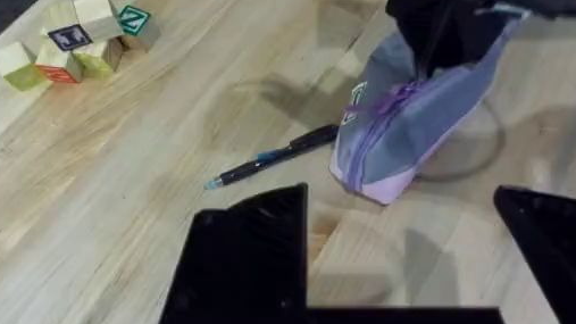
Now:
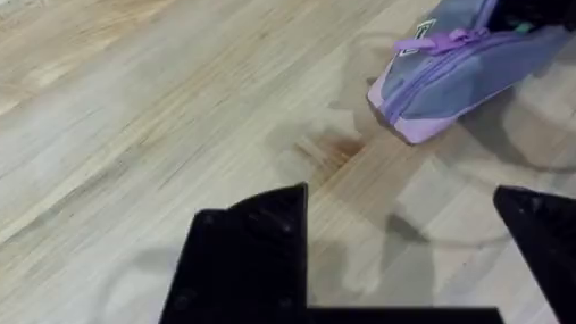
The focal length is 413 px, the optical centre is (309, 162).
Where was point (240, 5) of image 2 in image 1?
[186, 112]
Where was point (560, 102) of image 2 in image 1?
[523, 121]
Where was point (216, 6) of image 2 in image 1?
[163, 120]
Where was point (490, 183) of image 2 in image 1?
[474, 224]
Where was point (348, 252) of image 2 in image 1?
out of view
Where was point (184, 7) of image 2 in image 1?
[133, 130]
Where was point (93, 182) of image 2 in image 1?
out of view
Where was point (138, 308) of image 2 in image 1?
out of view
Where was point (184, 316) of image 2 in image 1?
on the gripper
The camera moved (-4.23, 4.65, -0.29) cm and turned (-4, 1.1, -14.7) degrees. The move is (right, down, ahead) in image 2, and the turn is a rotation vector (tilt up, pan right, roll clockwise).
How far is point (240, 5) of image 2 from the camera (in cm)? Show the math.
Same point in image 1: (186, 112)
Lens distortion: small
Corrected for the turn = (186, 112) rotated by (4, -1.1, 14.7) degrees = (196, 51)
Shift in y = 51 − 5 = 46 px
Pixels from centre = 51 − 162 = -111 px
Depth = (focal length × move down − pixels from centre × move ahead) ÷ shift = (413 × 4.65 − (-111) × (-0.29)) ÷ 46 = (1920.45 − 32.19) ÷ 46 = 1888.26 ÷ 46 = 41.0 cm
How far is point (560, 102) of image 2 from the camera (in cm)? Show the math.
Same point in image 1: (523, 121)
Lens distortion: small
Corrected for the turn = (523, 121) rotated by (4, -1.1, 14.7) degrees = (521, 147)
Shift in y = 147 − 102 = 45 px
Pixels from centre = 147 − 162 = -15 px
Depth = (focal length × move down − pixels from centre × move ahead) ÷ shift = (413 × 4.65 − (-15) × (-0.29)) ÷ 45 = (1920.45 − 4.35) ÷ 45 = 1916.1 ÷ 45 = 42.6 cm
